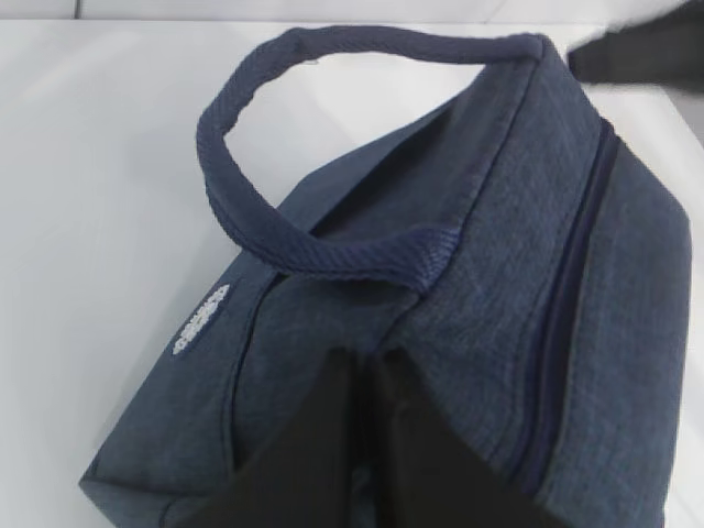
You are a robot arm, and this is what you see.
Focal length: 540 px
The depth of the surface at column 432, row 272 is 112 millimeters.
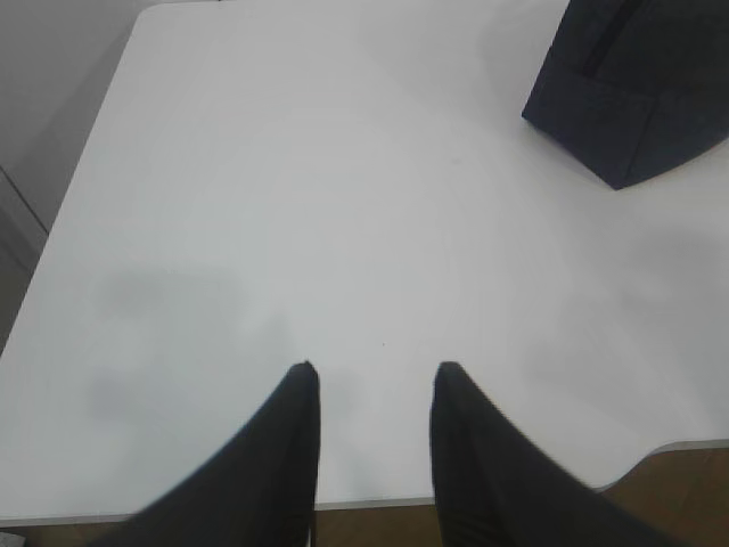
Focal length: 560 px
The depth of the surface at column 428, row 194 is 488 millimeters.
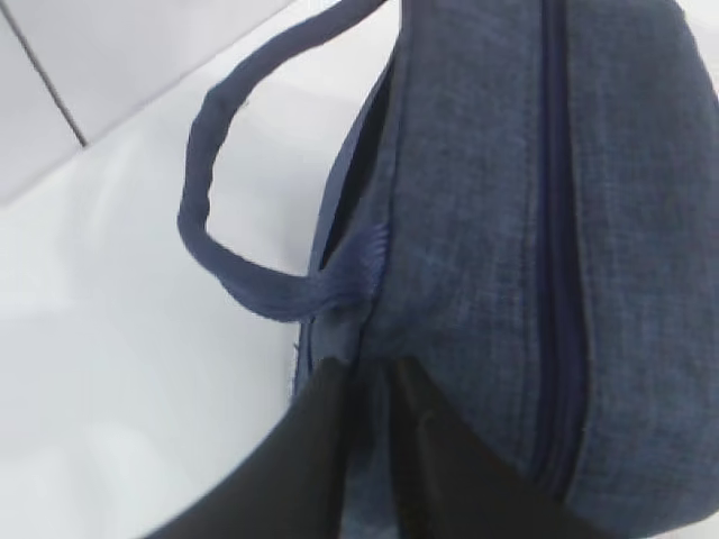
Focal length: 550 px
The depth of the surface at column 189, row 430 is 293 millimeters.
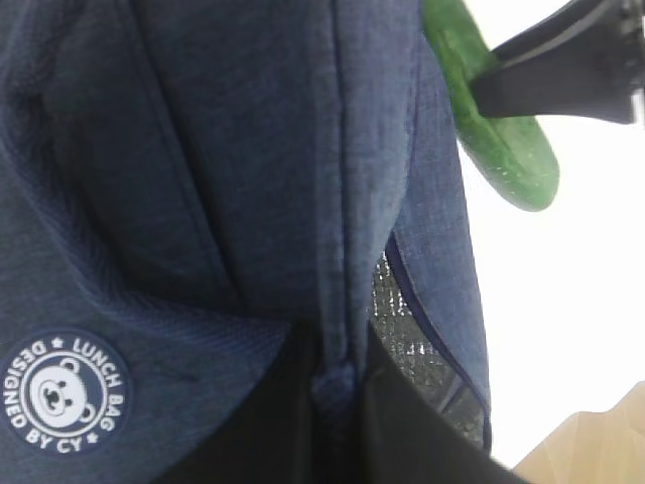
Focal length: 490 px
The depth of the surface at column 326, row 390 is 89 millimeters.
